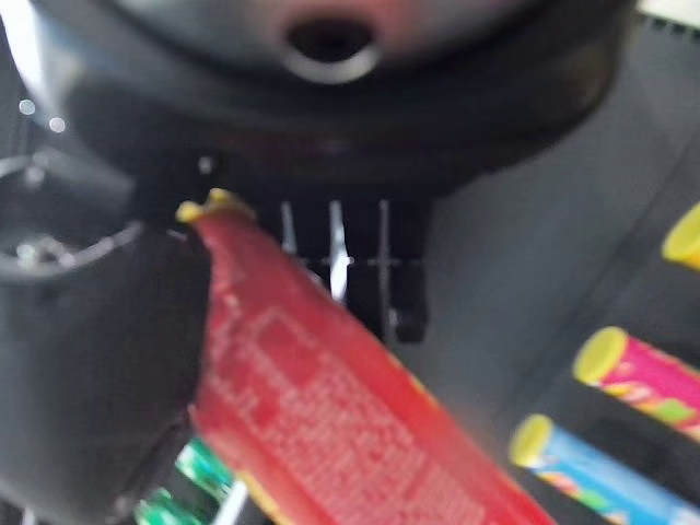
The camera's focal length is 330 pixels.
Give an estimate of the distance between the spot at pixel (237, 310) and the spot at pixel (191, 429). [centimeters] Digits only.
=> 3.1
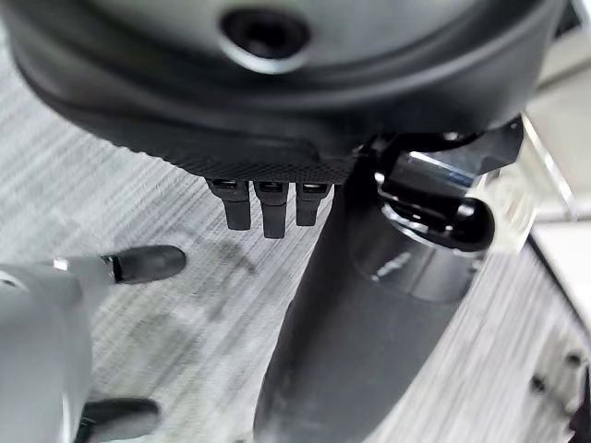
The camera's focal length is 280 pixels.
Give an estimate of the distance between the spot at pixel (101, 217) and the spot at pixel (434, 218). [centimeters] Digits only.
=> 63.9
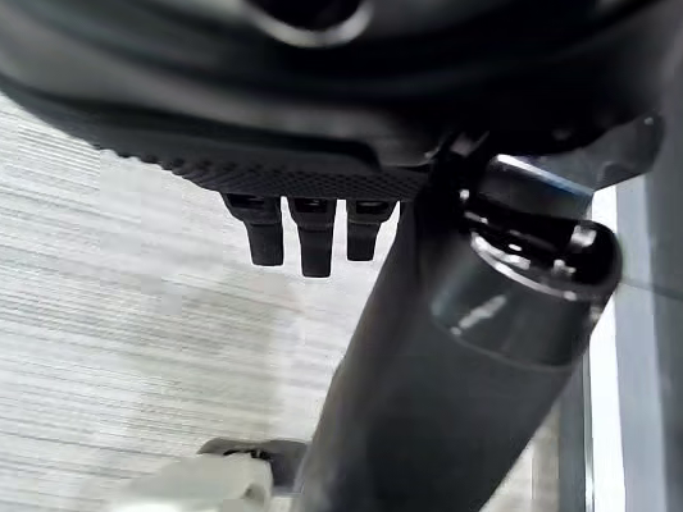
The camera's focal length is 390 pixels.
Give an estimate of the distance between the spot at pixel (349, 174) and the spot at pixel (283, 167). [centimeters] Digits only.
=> 1.2
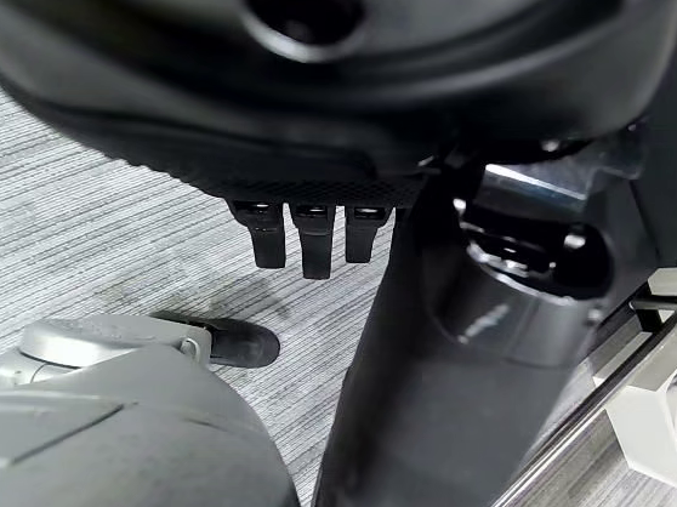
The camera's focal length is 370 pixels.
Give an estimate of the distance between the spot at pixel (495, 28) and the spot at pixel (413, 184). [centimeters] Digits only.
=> 3.3
